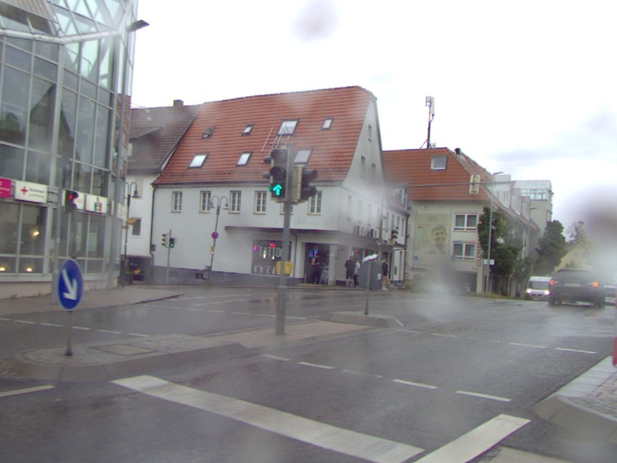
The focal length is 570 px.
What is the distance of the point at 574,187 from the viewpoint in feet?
18.8

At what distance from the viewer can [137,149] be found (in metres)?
38.8

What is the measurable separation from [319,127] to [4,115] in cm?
2384

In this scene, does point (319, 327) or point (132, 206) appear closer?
point (319, 327)

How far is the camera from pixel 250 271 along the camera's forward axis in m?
34.1

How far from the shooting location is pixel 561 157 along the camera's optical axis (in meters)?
5.82

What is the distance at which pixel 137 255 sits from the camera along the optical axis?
128 feet

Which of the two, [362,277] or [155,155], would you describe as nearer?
[362,277]

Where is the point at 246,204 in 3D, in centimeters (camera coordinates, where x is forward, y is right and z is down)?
(3446, -384, -158)

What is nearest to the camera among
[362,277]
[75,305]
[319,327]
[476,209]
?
[75,305]

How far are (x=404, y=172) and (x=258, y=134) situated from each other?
27668 millimetres

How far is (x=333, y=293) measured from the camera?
34475 millimetres

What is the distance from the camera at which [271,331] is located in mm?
9584

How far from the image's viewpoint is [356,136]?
35.6m

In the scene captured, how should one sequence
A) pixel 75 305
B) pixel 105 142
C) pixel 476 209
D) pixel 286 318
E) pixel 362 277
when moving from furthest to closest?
pixel 476 209 > pixel 105 142 > pixel 362 277 > pixel 286 318 > pixel 75 305

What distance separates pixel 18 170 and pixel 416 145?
51.9 meters

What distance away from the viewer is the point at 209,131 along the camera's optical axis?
39.2 meters

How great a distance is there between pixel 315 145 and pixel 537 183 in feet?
183

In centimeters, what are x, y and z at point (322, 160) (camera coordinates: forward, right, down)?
(3383, 72, -399)

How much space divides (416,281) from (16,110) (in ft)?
93.8

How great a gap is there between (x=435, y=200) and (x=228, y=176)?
31.1 meters

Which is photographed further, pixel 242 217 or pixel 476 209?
pixel 476 209

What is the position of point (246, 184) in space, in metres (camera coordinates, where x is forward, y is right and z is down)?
(34.50, -3.85, -2.75)
